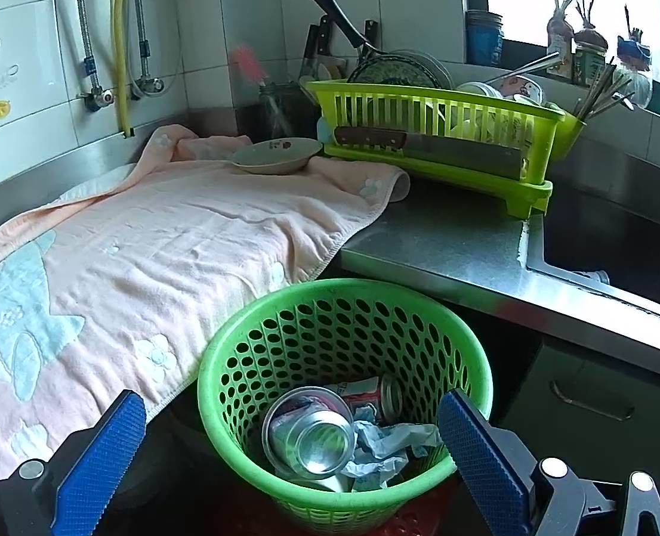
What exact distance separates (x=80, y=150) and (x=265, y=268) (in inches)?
21.07

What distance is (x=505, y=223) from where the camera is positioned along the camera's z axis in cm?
50.3

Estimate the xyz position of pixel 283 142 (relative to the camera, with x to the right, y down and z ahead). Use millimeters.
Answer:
(-99, -281, 779)

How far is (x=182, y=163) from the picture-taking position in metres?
0.74

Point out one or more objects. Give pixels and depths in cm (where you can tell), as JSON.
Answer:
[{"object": "sink", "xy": [648, 254]}, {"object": "round green perforated trash basket", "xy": [469, 355], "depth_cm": 33.4}, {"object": "steel counter", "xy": [440, 241], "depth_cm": 45.3}, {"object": "silver can", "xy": [320, 442], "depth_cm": 28.7}, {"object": "shallow dish", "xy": [275, 156]}, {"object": "green dish rack", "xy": [440, 140], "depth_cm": 50.4}]

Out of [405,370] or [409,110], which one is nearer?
[405,370]

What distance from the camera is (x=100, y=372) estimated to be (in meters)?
0.26

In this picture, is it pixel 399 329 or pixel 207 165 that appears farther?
pixel 207 165

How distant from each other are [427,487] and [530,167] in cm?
45.2

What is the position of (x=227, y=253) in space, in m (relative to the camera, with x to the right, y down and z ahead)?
(-0.119, -0.018, 0.417)

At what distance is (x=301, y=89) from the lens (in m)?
0.77

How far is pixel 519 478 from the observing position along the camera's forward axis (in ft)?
0.21

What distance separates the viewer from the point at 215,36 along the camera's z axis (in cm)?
69.7

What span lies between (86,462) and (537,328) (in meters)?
0.40

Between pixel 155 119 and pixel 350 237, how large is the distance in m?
0.63

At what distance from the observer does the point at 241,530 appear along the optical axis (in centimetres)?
37.9

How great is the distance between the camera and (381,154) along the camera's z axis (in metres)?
0.57

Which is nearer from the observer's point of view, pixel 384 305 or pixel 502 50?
pixel 384 305
